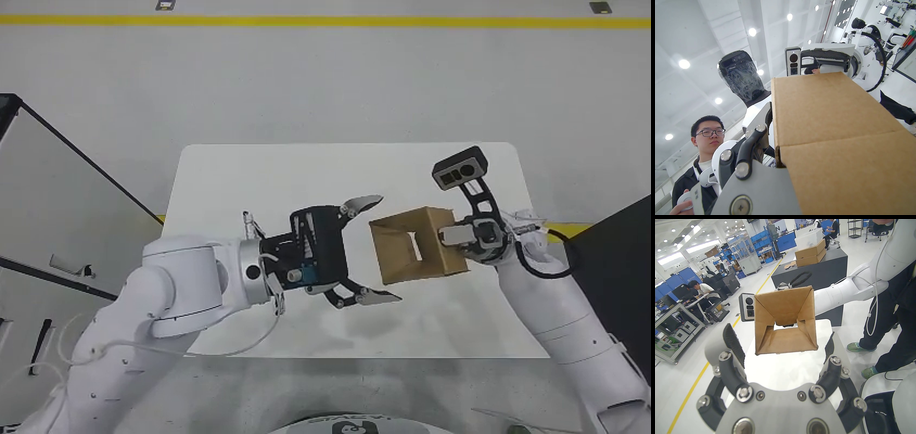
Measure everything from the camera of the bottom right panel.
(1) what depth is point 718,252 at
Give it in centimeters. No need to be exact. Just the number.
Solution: 576
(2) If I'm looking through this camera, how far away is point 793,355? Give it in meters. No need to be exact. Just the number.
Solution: 0.59
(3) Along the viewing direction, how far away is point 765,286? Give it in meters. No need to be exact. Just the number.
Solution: 3.53
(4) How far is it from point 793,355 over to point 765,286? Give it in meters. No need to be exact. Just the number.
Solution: 3.46
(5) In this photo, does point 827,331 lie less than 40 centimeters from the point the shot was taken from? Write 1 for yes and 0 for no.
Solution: 0
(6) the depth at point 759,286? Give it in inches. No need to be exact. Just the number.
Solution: 146
